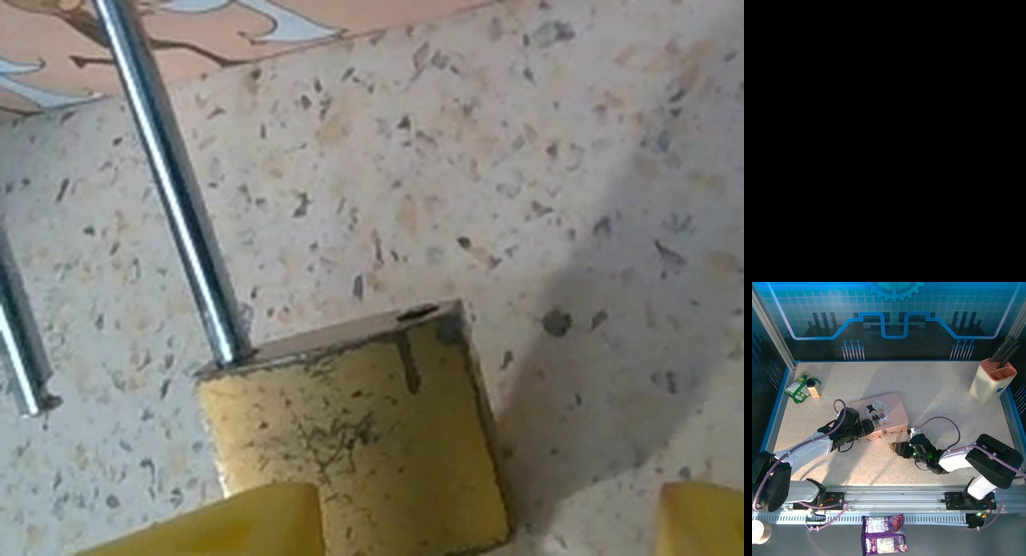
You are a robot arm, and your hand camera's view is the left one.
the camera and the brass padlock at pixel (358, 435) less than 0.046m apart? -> No
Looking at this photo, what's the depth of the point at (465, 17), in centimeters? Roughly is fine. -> The camera is 14cm from the point at (465, 17).
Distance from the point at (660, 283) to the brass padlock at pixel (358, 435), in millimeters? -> Best guess: 36mm.
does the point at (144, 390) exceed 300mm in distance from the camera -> No
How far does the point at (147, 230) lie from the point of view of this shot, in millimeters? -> I'd estimate 172mm.
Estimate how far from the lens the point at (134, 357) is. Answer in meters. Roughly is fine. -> About 0.17m from the camera.
